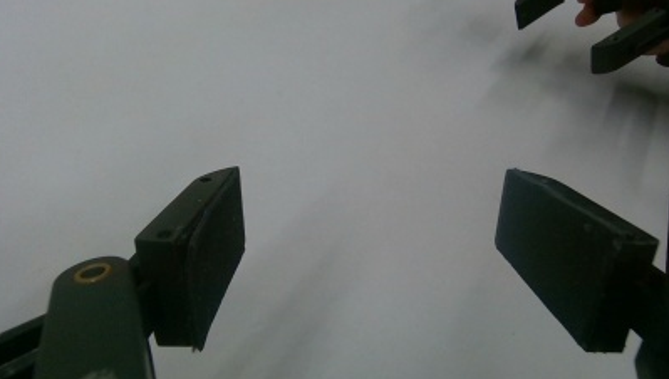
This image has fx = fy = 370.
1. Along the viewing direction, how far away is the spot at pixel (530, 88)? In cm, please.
29.6 centimetres.
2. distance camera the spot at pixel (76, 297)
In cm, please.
5.9 centimetres.
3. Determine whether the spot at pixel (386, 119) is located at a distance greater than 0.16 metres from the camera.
Yes.
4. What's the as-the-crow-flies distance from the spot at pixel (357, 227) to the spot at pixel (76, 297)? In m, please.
0.142 metres.
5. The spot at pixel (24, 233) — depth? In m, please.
0.155 metres.
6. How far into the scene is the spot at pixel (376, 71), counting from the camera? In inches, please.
10.6 inches.
